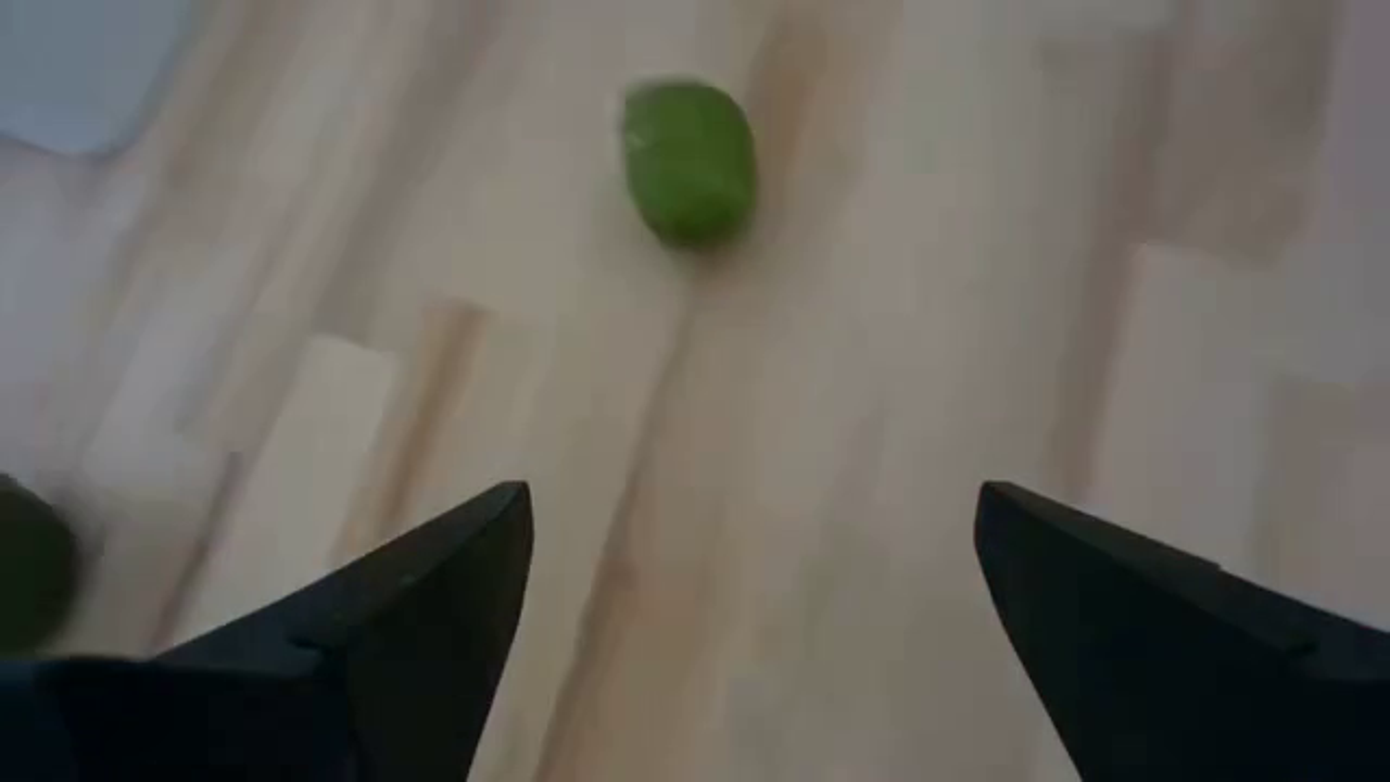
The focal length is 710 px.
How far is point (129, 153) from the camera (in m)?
0.29
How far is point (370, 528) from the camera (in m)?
0.24
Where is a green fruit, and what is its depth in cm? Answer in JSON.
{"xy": [693, 159], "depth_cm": 21.8}
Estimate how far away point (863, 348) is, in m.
0.24
